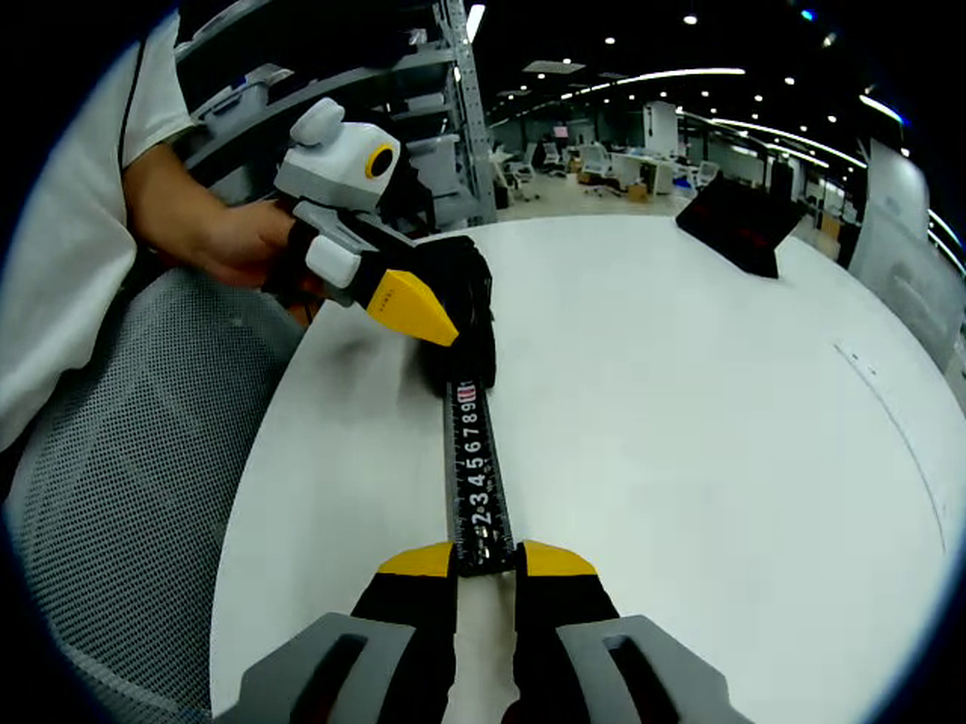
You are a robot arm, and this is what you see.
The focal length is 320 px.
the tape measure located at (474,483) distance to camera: 13 cm
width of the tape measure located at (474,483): 2 cm
